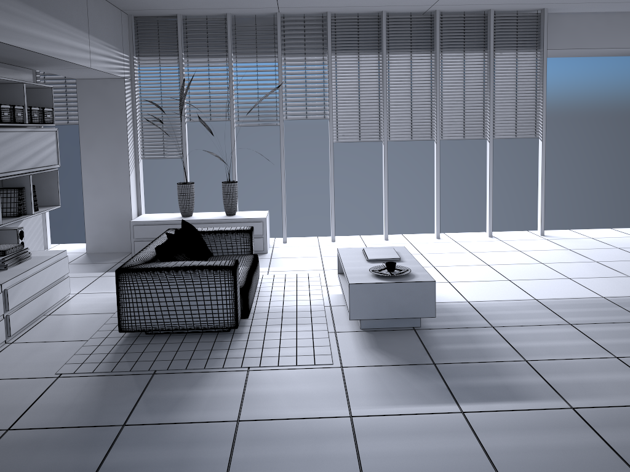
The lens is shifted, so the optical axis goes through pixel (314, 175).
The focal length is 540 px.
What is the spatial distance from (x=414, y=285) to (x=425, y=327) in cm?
38

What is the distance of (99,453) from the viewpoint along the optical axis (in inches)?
103

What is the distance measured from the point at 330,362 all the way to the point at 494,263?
122 inches

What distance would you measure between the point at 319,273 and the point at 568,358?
2752 mm

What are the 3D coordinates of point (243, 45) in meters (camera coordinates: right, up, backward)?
(-0.98, 1.78, -7.40)

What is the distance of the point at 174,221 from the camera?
6678mm

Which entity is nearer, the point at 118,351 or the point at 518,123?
the point at 118,351

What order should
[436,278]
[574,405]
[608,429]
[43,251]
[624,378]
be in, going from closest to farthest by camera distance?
1. [608,429]
2. [574,405]
3. [624,378]
4. [43,251]
5. [436,278]

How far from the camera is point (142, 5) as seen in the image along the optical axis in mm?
6496

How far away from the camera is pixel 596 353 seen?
3628mm

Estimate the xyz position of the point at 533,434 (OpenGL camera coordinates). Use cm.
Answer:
(109, -129, -270)

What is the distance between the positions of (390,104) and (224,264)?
4058 millimetres

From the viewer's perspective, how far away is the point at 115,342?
4005mm

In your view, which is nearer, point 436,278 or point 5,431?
point 5,431

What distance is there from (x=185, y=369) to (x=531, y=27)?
6234 millimetres

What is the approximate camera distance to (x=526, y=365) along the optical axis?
3.47 metres

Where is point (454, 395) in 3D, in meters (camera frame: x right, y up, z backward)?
(0.80, -1.26, -3.11)

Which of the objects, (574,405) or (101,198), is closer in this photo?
(574,405)

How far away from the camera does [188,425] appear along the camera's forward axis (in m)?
2.85

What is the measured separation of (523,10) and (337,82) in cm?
269

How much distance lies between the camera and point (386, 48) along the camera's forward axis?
7.15 metres

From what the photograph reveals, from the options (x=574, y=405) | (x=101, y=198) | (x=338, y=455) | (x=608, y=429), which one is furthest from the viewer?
(x=101, y=198)

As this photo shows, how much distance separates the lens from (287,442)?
2684 millimetres
